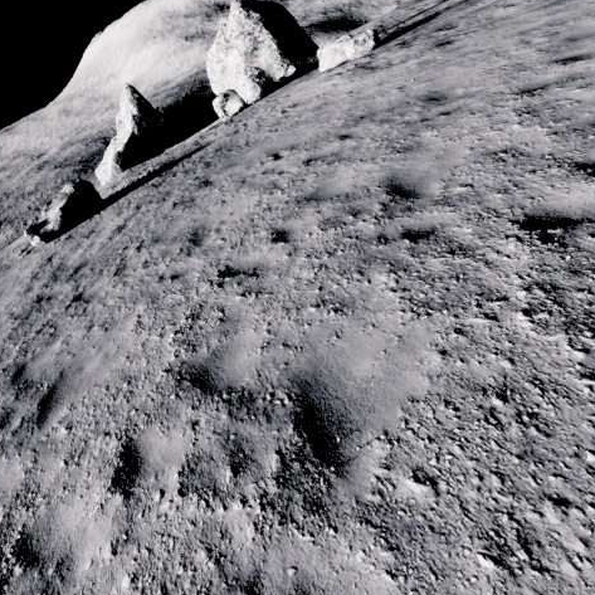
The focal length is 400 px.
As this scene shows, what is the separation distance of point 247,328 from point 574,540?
354 cm

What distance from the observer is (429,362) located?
338 centimetres

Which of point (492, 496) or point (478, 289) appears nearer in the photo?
point (492, 496)

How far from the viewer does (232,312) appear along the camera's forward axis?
17.2 feet

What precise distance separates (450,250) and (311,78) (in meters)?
21.1

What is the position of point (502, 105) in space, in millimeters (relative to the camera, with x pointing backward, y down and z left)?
(-7067, -3152, -3379)

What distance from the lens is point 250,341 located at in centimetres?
458

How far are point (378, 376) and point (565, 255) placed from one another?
204 cm

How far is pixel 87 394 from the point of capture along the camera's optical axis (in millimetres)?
5061

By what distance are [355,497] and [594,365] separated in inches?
74.3

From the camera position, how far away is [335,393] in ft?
11.5

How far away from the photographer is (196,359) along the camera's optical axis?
15.5ft

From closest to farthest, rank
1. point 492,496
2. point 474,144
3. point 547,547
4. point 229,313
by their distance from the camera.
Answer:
1. point 547,547
2. point 492,496
3. point 229,313
4. point 474,144

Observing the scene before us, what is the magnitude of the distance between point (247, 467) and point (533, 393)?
2227 millimetres

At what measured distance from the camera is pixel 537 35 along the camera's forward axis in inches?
363

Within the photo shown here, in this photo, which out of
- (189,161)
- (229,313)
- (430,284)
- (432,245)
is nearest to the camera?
(430,284)

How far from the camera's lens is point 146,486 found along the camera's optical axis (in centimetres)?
345

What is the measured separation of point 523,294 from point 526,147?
9.81 ft

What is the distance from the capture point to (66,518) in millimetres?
3493

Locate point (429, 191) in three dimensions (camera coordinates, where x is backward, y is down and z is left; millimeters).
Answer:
(-5741, -1429, -1805)

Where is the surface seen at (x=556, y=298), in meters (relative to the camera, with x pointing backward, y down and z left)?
(-3.41, 0.02, -2.13)

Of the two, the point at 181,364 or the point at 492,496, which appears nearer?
the point at 492,496

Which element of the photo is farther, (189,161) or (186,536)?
(189,161)
